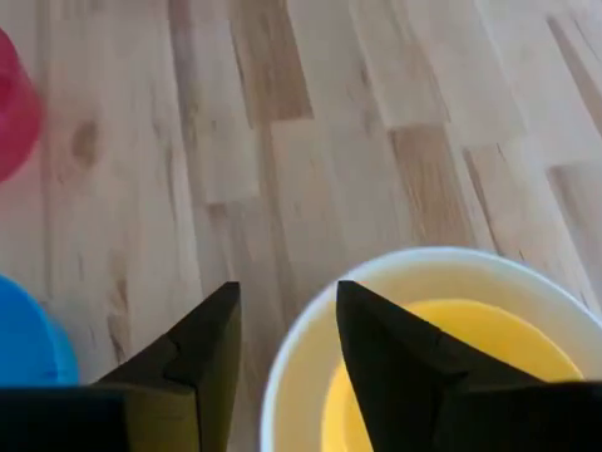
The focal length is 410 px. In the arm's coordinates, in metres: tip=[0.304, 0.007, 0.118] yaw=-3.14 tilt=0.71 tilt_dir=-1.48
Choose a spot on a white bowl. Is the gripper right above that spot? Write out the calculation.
White bowl: pixel (286, 345)
Going straight down, the gripper lands at: (294, 327)
Offset right in the image ≈ -0.004 m
Offset up in the image ≈ -0.008 m
Image right, in the arm's axes = (cos(yaw), sin(yaw)) = (cos(-3.14), sin(-3.14)) = (-1.000, -0.002)
Image up, in the arm's axes = (-sin(yaw), cos(yaw)) = (0.002, -1.000)
Move = offset right * image right + offset up * image up = -0.004 * (-1.000, -0.002) + (-0.008) * (0.002, -1.000) = (0.004, 0.008) m
Target = tip + move = (0.304, 0.007) + (0.004, 0.008) = (0.308, 0.015) m
Length of the move = sqrt(0.004^2 + 0.008^2) = 0.009 m
Lined up (within 0.02 m)? 0.009 < 0.02, so yes
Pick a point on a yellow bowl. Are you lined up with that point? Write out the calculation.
Yellow bowl: pixel (487, 329)
Going straight down, the gripper lands at: (294, 327)
Offset right in the image ≈ 0.090 m
Offset up in the image ≈ 0.001 m
Image right, in the arm's axes = (cos(yaw), sin(yaw)) = (cos(-3.14), sin(-3.14)) = (-1.000, -0.002)
Image up, in the arm's axes = (-sin(yaw), cos(yaw)) = (0.002, -1.000)
Move = offset right * image right + offset up * image up = 0.090 * (-1.000, -0.002) + 0.001 * (0.002, -1.000) = (-0.090, -0.001) m
Target = tip + move = (0.304, 0.007) + (-0.090, -0.001) = (0.214, 0.006) m
Length of the move = sqrt((-0.090)^2 + (-0.001)^2) = 0.090 m
Lined up (within 0.02 m)? 0.090 >= 0.02, so no
